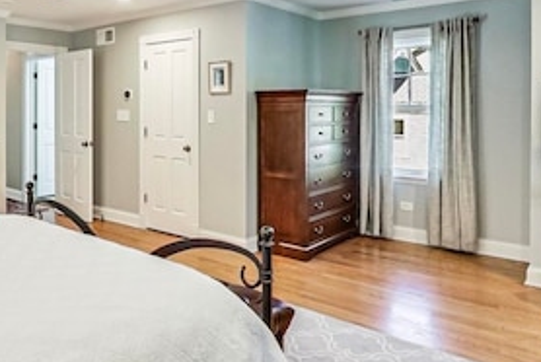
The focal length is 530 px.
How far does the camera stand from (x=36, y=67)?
7015 millimetres

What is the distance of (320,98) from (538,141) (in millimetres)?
1757

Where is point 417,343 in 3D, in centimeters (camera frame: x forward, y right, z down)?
(317, 82, 92)

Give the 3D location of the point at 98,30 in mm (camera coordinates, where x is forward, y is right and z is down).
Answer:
(5970, -2065, -1802)

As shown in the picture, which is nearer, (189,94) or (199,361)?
(199,361)

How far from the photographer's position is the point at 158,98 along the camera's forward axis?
546cm

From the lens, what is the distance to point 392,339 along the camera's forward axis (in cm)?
320

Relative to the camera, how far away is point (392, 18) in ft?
17.6

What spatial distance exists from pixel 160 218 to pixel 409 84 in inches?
117

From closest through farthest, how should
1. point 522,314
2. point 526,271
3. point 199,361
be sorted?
1. point 199,361
2. point 522,314
3. point 526,271

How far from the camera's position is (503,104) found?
489cm

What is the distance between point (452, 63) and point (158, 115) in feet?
9.65

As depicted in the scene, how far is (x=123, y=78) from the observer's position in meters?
5.80

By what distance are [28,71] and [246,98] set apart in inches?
155

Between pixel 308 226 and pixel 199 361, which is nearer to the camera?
pixel 199 361

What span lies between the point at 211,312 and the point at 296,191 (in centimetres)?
323

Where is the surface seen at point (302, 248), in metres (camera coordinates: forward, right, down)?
(4.79, 0.26, 0.58)

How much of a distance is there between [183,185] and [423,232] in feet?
8.05

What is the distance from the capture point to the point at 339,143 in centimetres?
524

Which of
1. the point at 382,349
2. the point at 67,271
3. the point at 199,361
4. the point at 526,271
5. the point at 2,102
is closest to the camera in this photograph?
the point at 199,361

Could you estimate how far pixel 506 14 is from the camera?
15.7 feet

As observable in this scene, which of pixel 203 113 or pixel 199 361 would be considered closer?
pixel 199 361

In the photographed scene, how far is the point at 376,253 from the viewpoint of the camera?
16.6 ft
